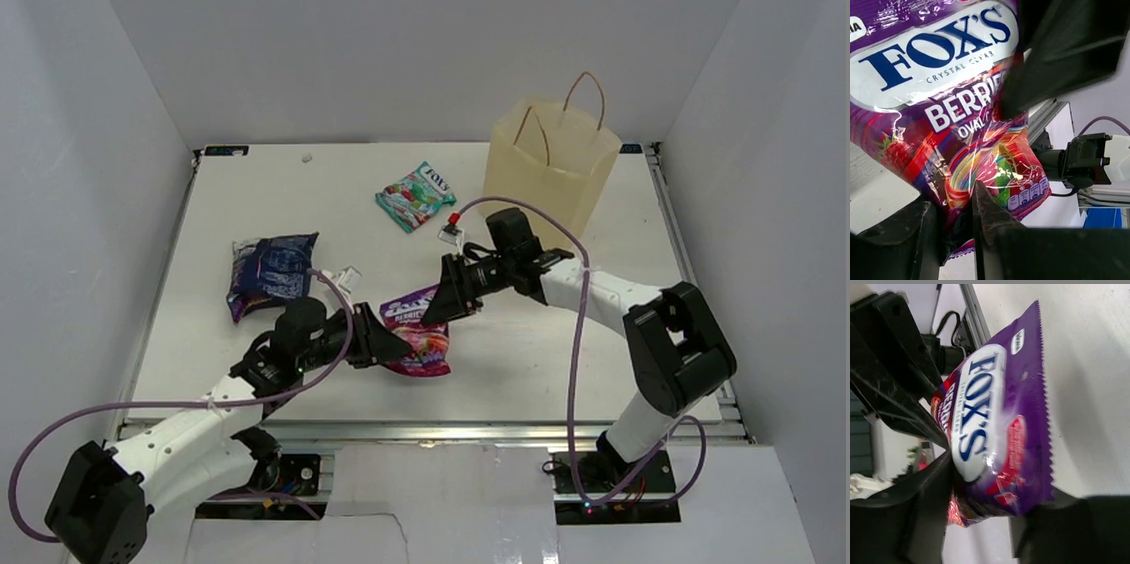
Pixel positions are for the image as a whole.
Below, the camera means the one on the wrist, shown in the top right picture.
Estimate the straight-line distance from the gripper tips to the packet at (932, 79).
The fingertips are 6 centimetres from the packet at (932, 79).
